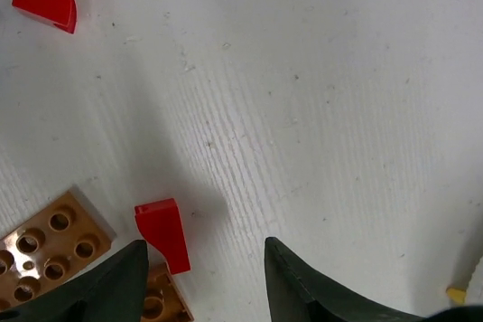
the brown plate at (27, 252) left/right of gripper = left
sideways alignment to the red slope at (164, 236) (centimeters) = left by 2
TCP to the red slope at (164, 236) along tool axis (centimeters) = 1
